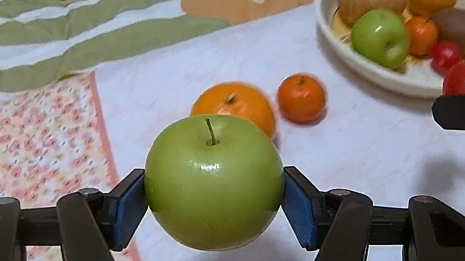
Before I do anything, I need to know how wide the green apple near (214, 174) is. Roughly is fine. About 5 centimeters
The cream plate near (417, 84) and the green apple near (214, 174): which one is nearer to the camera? The green apple
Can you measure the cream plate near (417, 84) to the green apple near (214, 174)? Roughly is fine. About 22 centimeters
